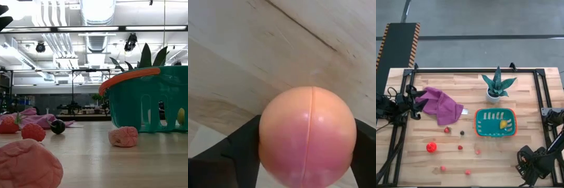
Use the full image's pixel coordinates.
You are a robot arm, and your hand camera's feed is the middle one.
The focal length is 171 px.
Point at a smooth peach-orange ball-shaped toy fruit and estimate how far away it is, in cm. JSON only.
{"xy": [307, 137], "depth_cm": 7.5}
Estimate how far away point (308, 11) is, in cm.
9.7
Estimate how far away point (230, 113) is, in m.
0.109
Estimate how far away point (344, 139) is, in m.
0.077
